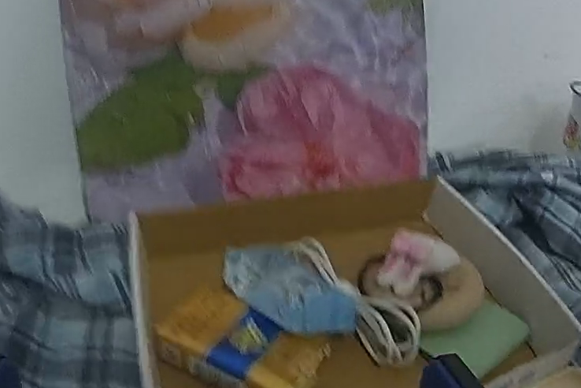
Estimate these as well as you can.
Query: I'm wondering whether the light blue pouch is less wide than 9 centimetres. Answer yes or no.
Result: Yes.
Query: What is the distance between the camera and the light blue pouch, in cm?
Result: Close to 26.8 centimetres.
